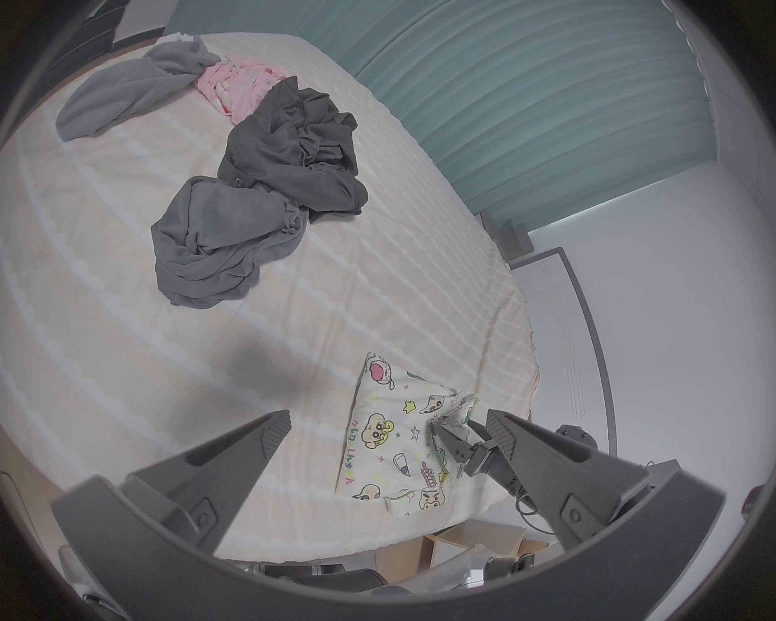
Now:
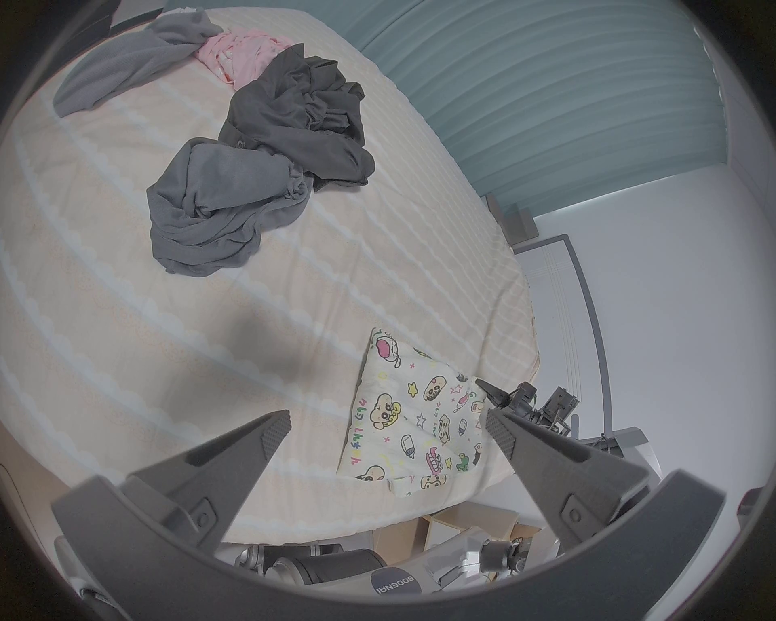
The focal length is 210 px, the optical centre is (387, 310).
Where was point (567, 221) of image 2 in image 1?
[562, 233]
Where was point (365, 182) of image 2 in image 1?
[359, 212]
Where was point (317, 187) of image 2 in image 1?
[312, 219]
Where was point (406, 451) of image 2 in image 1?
[401, 469]
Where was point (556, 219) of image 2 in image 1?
[551, 233]
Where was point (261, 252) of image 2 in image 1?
[260, 284]
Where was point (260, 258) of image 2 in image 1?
[259, 290]
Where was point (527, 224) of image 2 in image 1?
[522, 239]
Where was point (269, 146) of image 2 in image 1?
[265, 183]
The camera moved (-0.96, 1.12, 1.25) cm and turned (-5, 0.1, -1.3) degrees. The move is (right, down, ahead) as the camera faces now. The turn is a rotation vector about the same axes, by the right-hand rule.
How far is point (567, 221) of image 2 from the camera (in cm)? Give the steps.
In image 1: (562, 233)
Lens distortion: too large to triangulate
Estimated depth ≈ 122.6 cm
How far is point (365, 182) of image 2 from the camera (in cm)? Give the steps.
In image 1: (359, 212)
Lens distortion: too large to triangulate
Estimated depth ≈ 32.1 cm
